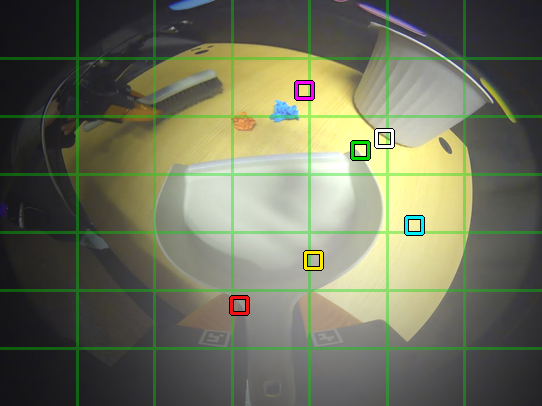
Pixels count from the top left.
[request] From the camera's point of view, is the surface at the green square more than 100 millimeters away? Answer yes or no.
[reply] yes
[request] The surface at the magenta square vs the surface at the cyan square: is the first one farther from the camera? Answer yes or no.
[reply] yes
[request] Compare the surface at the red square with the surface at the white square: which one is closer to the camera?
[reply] the surface at the red square
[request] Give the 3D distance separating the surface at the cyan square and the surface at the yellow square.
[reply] 234 millimeters
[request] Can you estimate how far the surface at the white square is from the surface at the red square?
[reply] 378 millimeters
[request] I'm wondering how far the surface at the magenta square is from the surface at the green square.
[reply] 190 millimeters
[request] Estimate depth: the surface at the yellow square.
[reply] 154 millimeters
